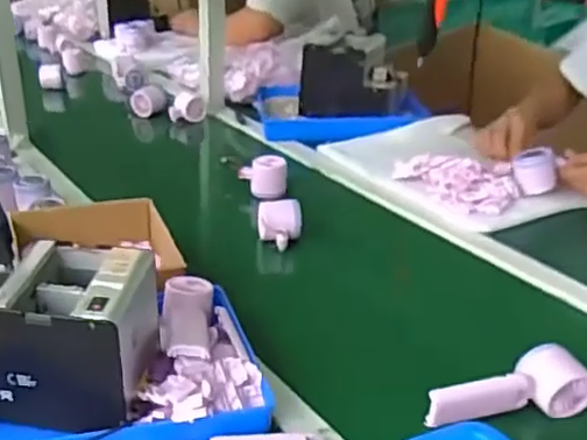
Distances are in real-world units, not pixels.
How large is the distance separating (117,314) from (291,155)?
0.79 m

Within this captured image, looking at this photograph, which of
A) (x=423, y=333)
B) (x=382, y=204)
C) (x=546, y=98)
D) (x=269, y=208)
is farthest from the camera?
(x=546, y=98)

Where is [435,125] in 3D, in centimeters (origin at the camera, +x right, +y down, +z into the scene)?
(23.7, -15.4, 136.7)

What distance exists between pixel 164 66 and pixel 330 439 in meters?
1.25

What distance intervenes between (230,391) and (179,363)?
56mm

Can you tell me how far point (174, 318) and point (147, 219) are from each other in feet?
0.91

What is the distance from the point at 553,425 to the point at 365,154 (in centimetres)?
68.1

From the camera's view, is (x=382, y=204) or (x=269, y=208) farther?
(x=382, y=204)

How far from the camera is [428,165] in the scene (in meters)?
1.23

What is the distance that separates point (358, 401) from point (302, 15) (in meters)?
1.28

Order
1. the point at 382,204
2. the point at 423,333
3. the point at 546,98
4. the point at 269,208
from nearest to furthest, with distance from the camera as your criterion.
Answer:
the point at 423,333
the point at 269,208
the point at 382,204
the point at 546,98

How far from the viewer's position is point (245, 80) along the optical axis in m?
1.54

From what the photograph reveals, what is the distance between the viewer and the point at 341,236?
42.99 inches

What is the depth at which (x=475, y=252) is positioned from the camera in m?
1.03

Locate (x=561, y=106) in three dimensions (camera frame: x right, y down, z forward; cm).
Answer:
(47.6, -19.1, 147.2)

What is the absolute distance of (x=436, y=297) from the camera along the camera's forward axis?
96.5cm

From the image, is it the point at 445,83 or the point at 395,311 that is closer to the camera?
the point at 395,311

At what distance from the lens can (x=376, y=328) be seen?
3.051 feet

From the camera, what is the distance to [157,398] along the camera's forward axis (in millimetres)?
641

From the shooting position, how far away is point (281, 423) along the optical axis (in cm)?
69.2

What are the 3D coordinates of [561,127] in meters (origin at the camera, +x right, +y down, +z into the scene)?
(0.479, -0.154, 1.472)

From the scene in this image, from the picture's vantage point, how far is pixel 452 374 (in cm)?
85.9
